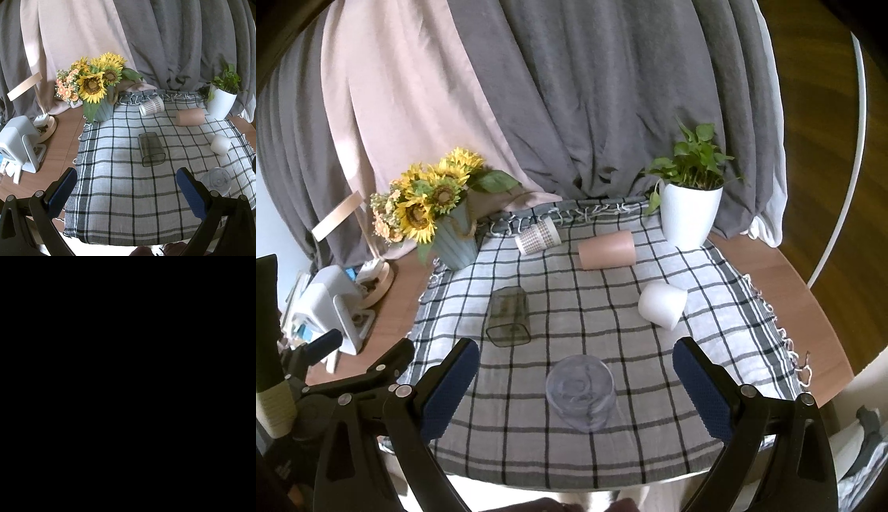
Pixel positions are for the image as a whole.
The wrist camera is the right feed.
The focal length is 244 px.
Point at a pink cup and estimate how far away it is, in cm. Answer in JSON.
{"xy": [607, 250], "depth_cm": 46.0}
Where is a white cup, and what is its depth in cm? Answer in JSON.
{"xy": [663, 306], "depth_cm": 34.4}
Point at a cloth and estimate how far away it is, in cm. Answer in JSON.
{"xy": [651, 433], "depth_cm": 25.3}
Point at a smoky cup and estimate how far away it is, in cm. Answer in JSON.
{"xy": [509, 317], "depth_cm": 35.6}
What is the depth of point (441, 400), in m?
0.072
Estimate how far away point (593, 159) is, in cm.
56.1
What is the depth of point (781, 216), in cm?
42.5
